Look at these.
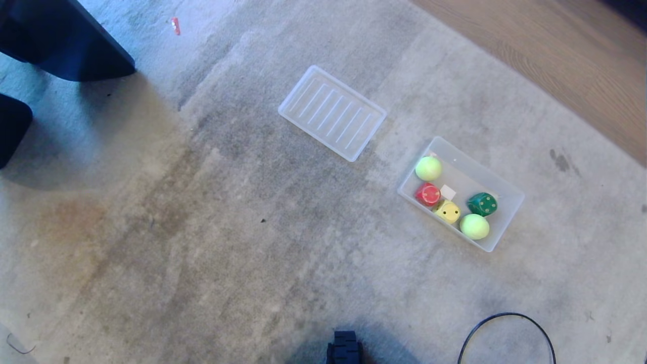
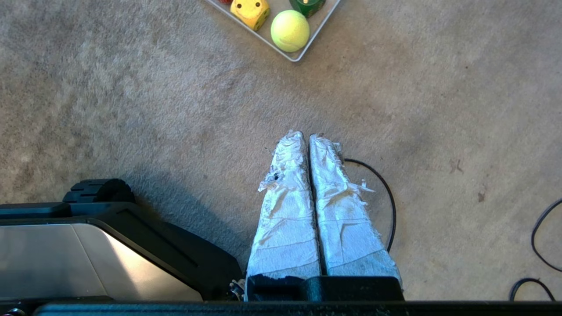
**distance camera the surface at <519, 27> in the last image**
about 52 centimetres

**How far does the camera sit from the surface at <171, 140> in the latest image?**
about 55 centimetres

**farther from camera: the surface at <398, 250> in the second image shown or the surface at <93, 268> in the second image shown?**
the surface at <398, 250> in the second image shown

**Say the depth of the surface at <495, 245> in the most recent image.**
about 59 centimetres

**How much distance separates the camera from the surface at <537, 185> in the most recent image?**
about 57 centimetres

